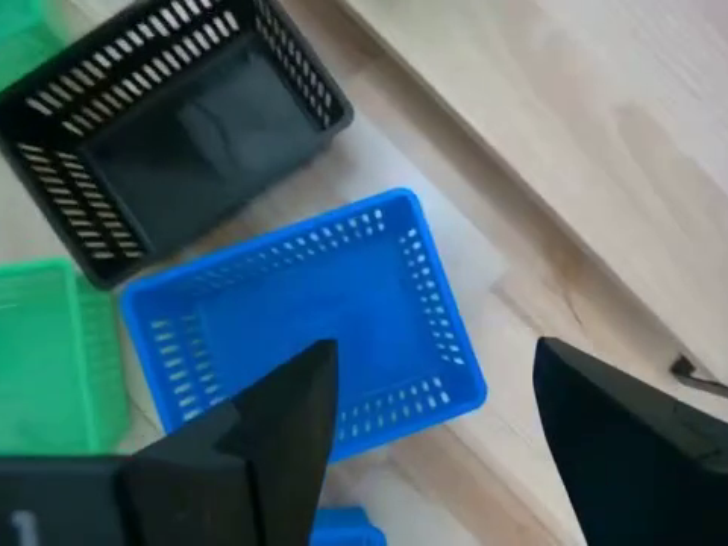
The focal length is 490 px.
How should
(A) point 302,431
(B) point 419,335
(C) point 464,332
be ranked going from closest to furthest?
(A) point 302,431, (C) point 464,332, (B) point 419,335

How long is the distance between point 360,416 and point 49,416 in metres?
0.19

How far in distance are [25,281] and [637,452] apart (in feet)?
1.00

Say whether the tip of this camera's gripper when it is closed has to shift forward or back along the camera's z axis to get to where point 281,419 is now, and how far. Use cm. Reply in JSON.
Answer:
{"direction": "back", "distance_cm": 4.2}

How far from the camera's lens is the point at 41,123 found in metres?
0.27

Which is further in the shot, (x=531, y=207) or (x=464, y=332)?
(x=531, y=207)

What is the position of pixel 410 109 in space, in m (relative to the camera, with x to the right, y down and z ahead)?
(0.029, -0.100, 0.299)

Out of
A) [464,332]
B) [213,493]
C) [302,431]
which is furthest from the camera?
[464,332]

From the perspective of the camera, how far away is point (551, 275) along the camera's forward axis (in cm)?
29.2

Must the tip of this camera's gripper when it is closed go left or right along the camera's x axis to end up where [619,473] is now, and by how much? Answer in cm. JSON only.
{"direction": "right", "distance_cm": 2.2}

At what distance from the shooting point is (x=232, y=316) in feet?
0.98

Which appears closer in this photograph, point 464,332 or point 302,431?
point 302,431

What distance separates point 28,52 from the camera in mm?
291

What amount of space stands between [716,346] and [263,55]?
302 millimetres

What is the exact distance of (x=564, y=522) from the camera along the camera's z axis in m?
0.29

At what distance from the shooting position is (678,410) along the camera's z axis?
0.225ft

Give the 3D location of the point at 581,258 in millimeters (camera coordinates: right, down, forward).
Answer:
(133, -9, 291)

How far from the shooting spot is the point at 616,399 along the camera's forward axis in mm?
73

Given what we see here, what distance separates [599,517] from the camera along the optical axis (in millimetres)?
77

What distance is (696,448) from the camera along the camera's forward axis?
5.8 cm

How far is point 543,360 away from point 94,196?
0.28 metres

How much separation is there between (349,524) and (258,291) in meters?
0.14

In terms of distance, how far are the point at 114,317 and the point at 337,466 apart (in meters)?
0.16

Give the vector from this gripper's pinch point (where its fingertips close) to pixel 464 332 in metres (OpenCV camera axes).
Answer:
(0.032, 0.010, 0.124)

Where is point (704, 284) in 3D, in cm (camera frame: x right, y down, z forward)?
(17.7, 0.6, 24.3)

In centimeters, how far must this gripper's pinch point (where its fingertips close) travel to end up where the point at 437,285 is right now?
13.7
